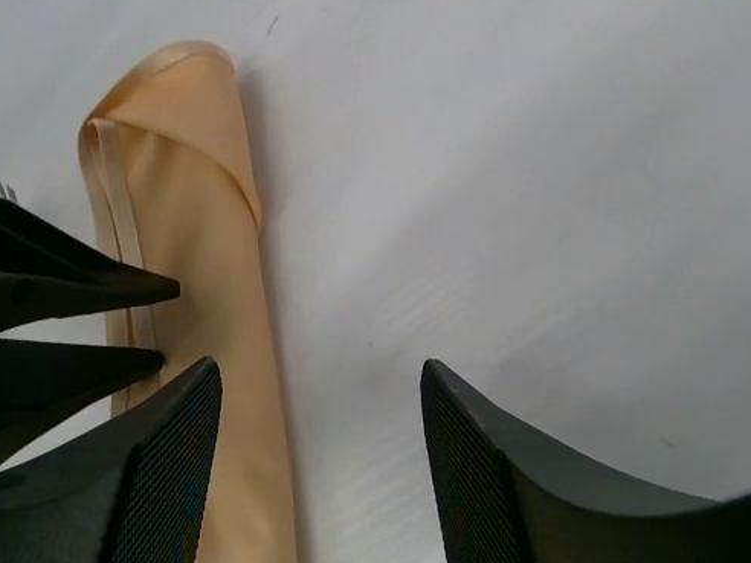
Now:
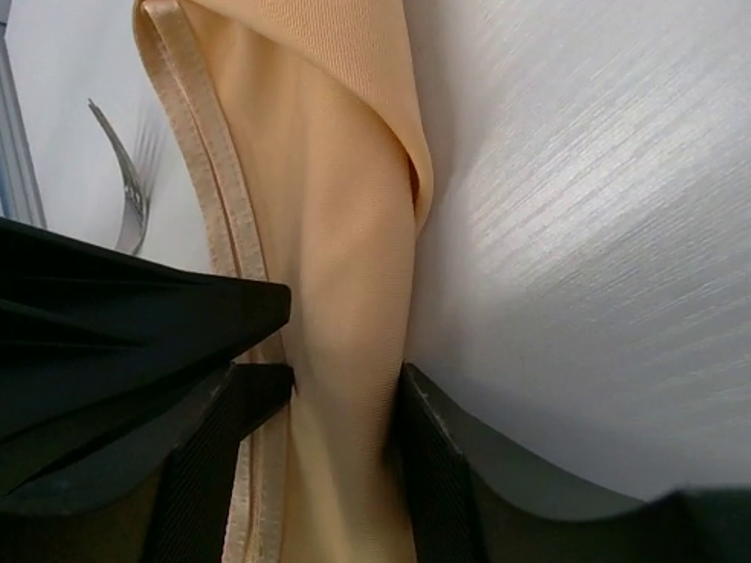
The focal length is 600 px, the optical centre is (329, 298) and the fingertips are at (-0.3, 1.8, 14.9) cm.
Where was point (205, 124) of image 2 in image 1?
[114, 195]
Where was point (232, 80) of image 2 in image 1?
[139, 168]
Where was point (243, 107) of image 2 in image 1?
[143, 185]
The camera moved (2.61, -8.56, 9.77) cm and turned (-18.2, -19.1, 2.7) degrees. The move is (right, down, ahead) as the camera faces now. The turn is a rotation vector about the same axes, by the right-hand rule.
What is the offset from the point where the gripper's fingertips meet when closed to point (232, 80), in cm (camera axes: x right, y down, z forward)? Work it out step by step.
In image 1: (139, 168)
Lens distortion: small
Corrected for the turn = (139, 168) rotated by (18.2, 19.1, -2.7) degrees = (325, -37)
Disparity in y = -37 - 80 = -117 px
Pixels from centre = -37 - 298 = -335 px
Depth = (focal length × move down - pixels from centre × move ahead) / disparity = (600 × (-8.56) - (-335) × 9.77) / (-117) = (-5136 - (-3272.95)) / (-117) = -1863.05 / (-117) = 15.9 cm
Right of the camera = (x - centre x) × depth / focal length = (232 - 329) × 15.9 / 600 = -2.6 cm
Down from the camera = (y - centre y) × depth / focal length = (80 - 298) × 15.9 / 600 = -5.8 cm
From the fingertips = (right, down, depth) - fingertips = (-2.6, -5.8, 15.9) - (-0.3, 1.8, 14.9) = (-2.3, -7.6, 1.0) cm
Between the fingers? no
